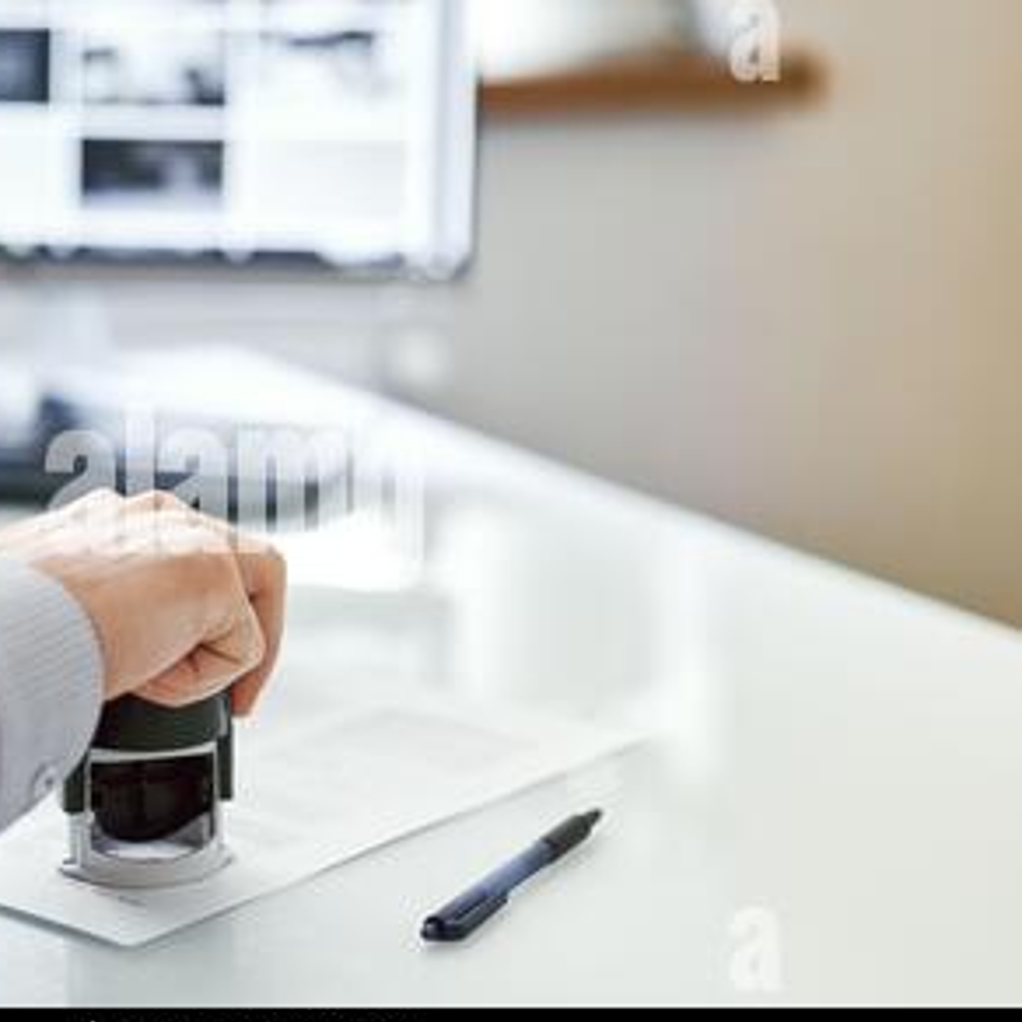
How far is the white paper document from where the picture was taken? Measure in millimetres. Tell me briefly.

Somewhere near 1131 mm.

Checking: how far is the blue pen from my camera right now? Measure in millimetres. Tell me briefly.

Roughly 1042 mm from the viewpoint.

